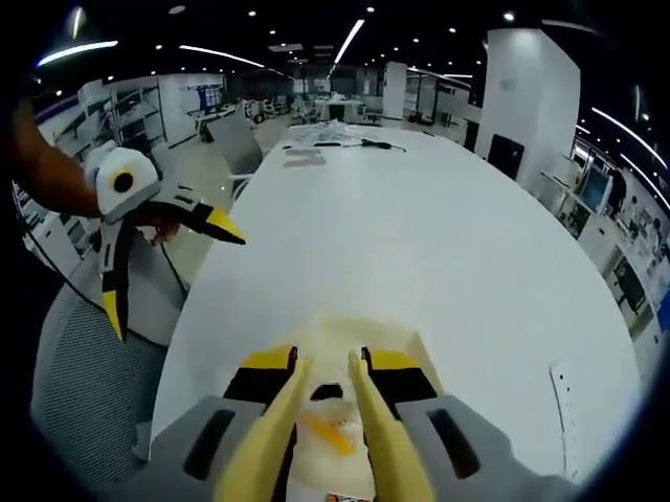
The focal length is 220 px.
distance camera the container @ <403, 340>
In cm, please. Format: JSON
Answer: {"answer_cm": 23.9}
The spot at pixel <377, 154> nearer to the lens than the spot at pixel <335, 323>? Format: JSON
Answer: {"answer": false}
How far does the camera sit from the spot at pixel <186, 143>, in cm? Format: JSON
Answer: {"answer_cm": 459.8}
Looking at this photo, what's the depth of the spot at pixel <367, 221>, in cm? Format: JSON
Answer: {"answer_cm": 45.7}
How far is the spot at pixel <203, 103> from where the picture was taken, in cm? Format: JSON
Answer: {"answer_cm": 460.5}
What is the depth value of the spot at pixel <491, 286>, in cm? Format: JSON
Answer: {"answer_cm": 32.2}
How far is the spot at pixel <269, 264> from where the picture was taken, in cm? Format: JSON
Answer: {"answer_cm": 36.0}
